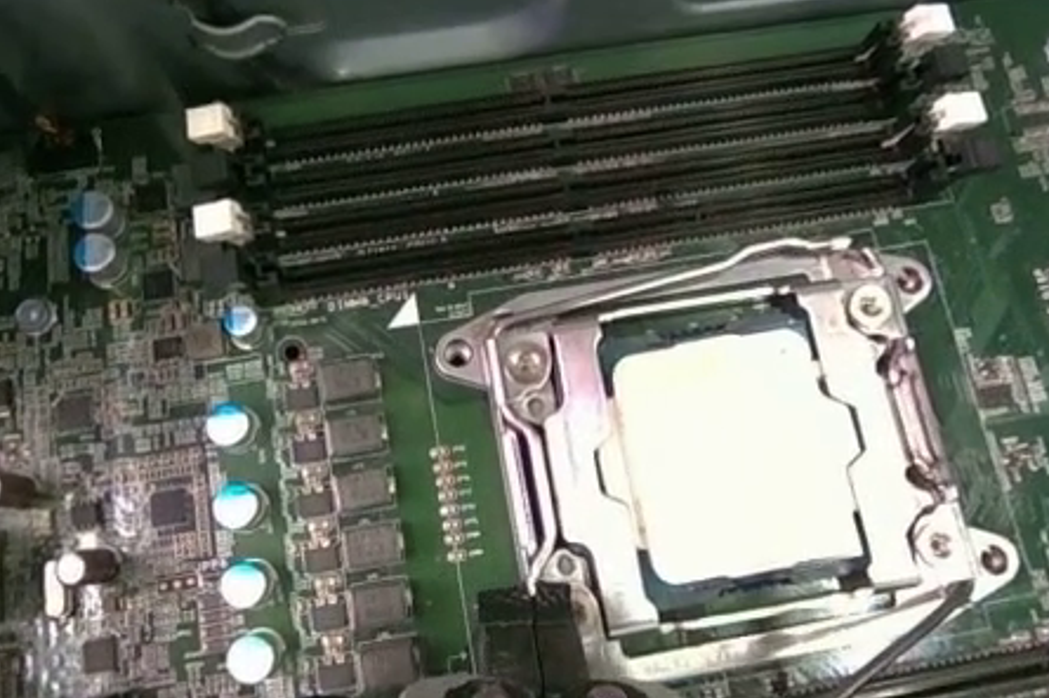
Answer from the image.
With pixel x increasing to the right, is the image centre's x minus the cpu's x-coordinate positive or negative? negative
Which way should the camera pan to push the cpu out of the frame as quickly as possible: left or right? left
